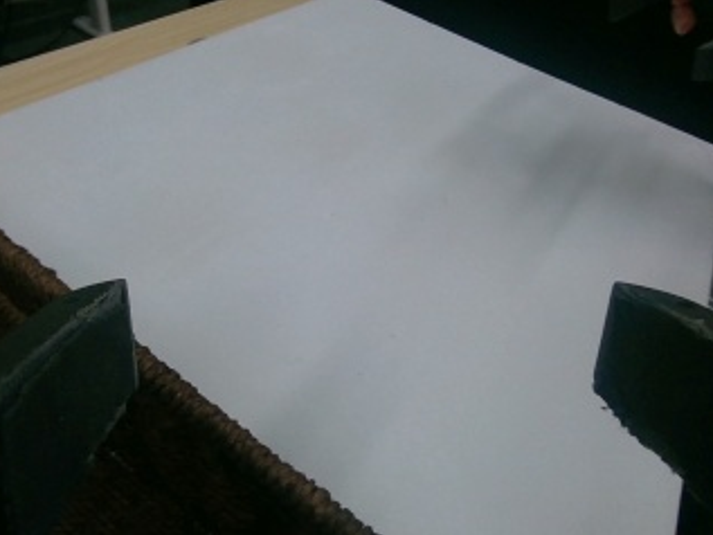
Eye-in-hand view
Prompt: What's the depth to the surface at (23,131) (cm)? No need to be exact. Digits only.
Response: 35

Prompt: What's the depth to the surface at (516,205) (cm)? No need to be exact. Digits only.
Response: 41

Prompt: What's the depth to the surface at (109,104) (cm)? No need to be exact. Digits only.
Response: 39

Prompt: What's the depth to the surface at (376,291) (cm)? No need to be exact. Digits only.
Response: 32

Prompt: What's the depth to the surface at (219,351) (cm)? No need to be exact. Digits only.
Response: 27

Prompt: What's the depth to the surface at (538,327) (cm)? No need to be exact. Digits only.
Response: 33

